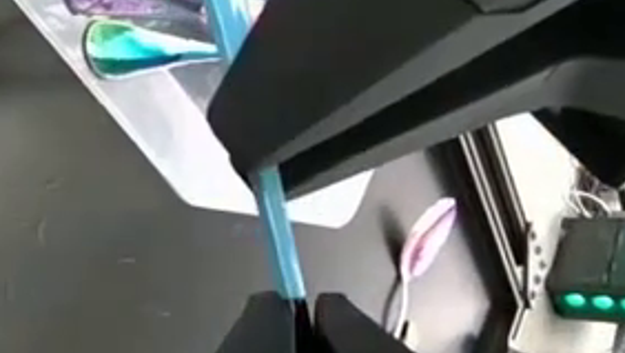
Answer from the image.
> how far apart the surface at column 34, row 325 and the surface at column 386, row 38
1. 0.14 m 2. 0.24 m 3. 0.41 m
2.
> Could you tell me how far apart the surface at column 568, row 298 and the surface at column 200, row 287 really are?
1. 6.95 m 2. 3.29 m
2.
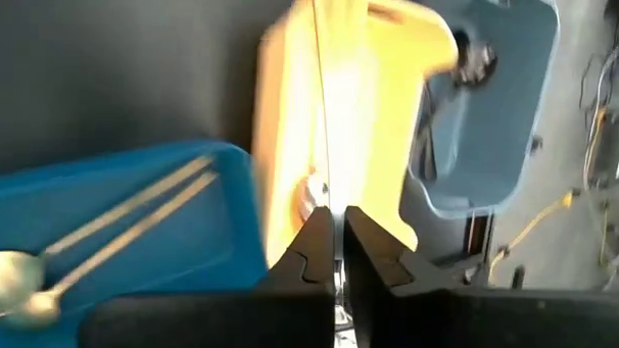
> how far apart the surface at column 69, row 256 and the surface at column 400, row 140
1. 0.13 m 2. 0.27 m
2.
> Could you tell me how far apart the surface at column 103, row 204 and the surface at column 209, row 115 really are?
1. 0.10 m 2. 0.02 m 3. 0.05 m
1.
